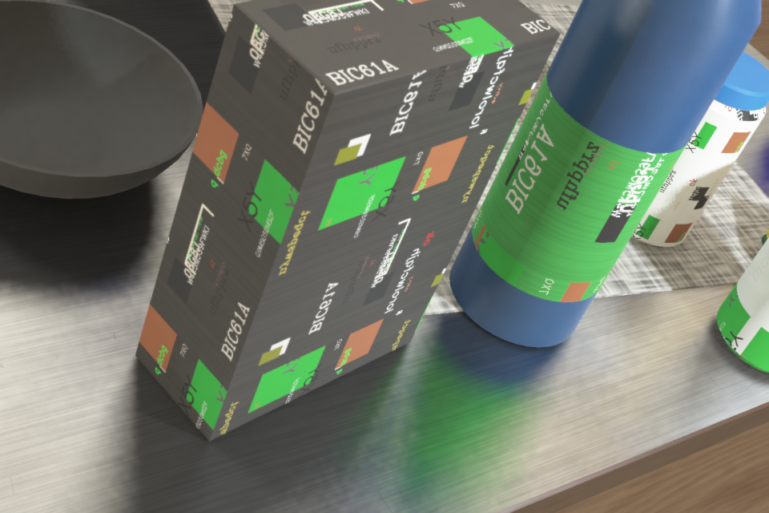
**Length of the straight line joining the box at (329, 191) and the point at (76, 111)? Tell me briefly.**
approx 0.302m

**Distance, the point at (228, 221) to the point at (761, 329)? Tell me briefly.**
Somewhere around 0.398m.

**Could you estimate how far the point at (246, 263) is from the camera? Tell me briefly.**
Maybe 0.551m.

**What is the distance between the point at (428, 288) and the point at (246, 263), measured point to point? Tell me briefly.**
Best guess: 0.157m.

